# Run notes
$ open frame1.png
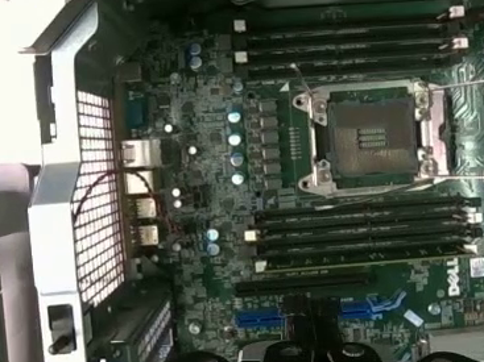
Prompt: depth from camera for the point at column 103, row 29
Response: ~23.2 centimetres

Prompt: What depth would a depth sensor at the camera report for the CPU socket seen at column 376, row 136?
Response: ~34.4 centimetres

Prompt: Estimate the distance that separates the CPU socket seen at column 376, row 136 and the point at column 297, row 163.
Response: ~5.7 centimetres

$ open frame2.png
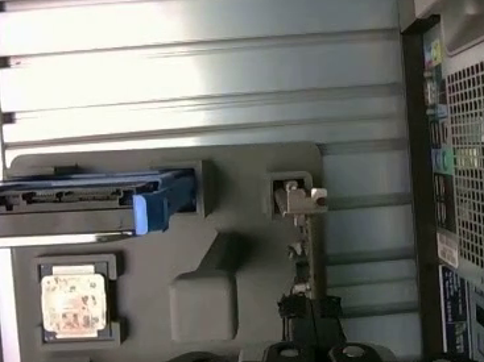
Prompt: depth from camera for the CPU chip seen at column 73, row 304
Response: ~36.5 centimetres

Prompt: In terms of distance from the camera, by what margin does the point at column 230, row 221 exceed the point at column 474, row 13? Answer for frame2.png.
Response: ~11.0 centimetres

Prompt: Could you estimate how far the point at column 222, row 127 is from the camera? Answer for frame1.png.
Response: ~35.1 centimetres

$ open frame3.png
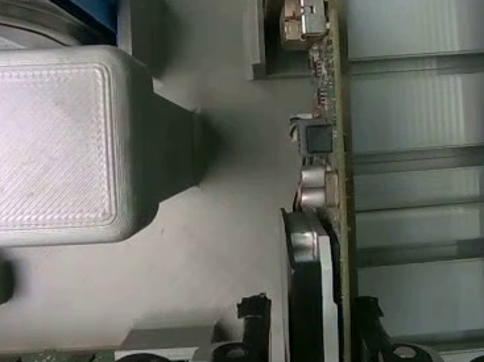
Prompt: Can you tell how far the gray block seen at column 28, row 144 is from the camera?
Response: ~7.5 centimetres

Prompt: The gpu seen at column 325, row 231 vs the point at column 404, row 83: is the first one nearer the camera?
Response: yep

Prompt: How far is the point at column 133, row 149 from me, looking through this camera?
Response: ~7.8 centimetres

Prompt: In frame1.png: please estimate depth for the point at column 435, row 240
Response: ~34.5 centimetres

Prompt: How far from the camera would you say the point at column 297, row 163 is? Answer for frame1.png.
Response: ~34.9 centimetres

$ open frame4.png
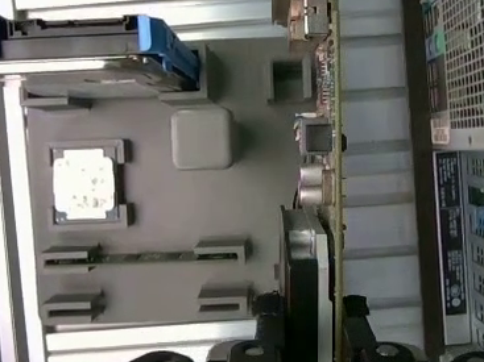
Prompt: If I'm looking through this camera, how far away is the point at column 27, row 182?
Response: ~40.5 centimetres

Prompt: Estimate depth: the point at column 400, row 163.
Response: ~38.2 centimetres

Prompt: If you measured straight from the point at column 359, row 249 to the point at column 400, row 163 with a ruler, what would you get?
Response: ~7.2 centimetres

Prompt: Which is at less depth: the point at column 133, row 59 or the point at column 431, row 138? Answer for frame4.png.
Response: the point at column 133, row 59

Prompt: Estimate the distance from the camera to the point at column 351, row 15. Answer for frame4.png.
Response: ~37.6 centimetres

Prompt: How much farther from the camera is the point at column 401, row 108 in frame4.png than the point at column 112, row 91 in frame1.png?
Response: 5.4 centimetres

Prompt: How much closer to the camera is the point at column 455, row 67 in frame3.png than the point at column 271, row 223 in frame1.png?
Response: 13.8 centimetres

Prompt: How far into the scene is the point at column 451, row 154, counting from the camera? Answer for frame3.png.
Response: ~21.4 centimetres

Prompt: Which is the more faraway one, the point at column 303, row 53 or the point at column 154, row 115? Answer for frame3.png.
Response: the point at column 303, row 53

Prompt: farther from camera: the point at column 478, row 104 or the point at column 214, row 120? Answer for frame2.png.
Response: the point at column 214, row 120

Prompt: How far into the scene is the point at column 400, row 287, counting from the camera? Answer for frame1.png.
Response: ~35.2 centimetres

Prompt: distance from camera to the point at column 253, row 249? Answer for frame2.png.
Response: ~37.2 centimetres

